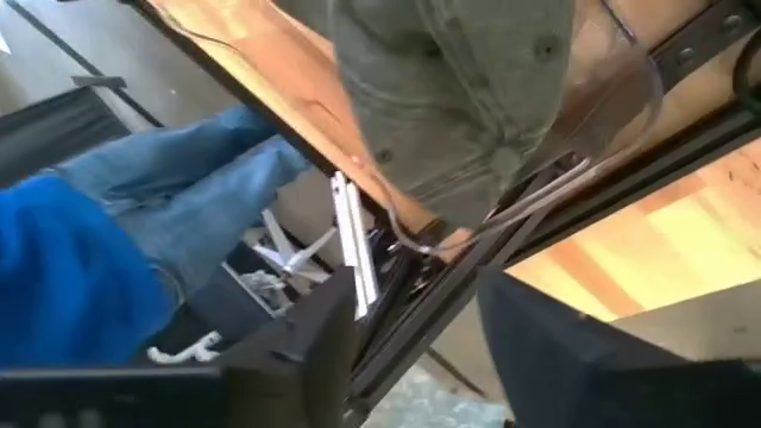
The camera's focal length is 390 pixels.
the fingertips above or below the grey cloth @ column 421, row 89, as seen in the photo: below
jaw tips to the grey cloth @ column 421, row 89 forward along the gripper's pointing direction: 11.0cm
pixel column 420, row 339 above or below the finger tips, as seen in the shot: below
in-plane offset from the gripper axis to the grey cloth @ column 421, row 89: right: 0.7cm; up: 4.7cm
